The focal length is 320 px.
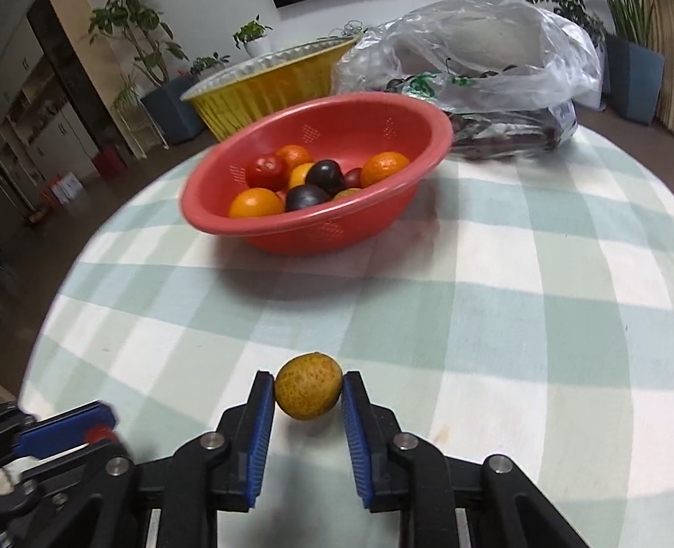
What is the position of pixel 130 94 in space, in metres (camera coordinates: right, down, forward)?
(-1.690, -1.594, 1.990)

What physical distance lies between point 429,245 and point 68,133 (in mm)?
4002

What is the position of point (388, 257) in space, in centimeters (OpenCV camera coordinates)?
(3.2, -1.1, 19.6)

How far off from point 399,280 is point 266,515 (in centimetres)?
14.1

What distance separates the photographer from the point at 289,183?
0.22m

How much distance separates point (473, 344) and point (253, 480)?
0.389 ft

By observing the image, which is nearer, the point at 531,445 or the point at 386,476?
the point at 386,476

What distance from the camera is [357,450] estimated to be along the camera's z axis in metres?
0.08

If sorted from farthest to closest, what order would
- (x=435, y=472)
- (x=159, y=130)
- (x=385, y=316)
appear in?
1. (x=159, y=130)
2. (x=385, y=316)
3. (x=435, y=472)

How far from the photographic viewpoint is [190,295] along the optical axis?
0.22m

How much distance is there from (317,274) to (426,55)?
0.974 feet

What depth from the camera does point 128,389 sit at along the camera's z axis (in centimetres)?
17.1

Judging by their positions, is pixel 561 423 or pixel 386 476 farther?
pixel 561 423

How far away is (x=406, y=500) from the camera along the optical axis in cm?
6.2

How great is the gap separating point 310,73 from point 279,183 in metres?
0.16

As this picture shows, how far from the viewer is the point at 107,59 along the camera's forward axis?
1.85 metres

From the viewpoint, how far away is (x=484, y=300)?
0.523 ft

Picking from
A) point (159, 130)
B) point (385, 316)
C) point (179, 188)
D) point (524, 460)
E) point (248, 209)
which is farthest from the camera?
point (159, 130)

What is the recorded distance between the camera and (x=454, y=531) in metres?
0.04

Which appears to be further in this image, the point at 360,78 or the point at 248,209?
the point at 360,78

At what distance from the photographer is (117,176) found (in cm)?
243.1

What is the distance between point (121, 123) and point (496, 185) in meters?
3.15

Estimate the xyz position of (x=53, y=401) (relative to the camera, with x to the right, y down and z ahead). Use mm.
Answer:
(-240, 104, 175)
